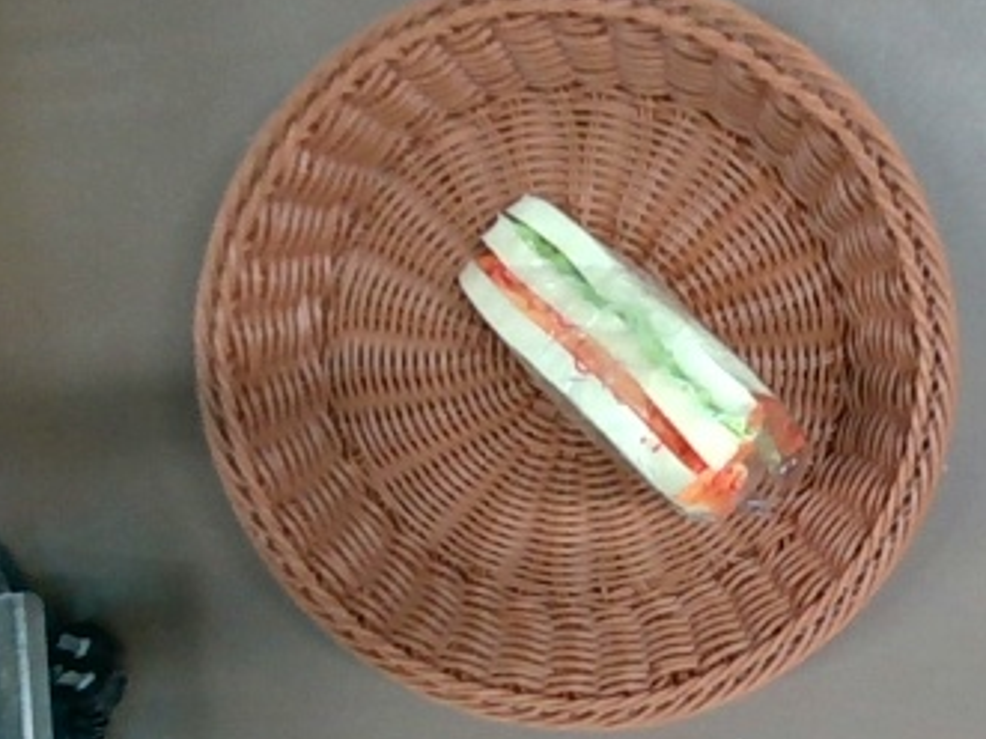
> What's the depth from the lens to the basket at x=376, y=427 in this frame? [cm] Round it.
I'd estimate 49 cm.
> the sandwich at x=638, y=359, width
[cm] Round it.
I'd put it at 5 cm.
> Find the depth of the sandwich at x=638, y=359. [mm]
390 mm.
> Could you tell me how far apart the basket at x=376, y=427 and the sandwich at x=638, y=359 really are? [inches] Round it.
About 6 in, straight-line.
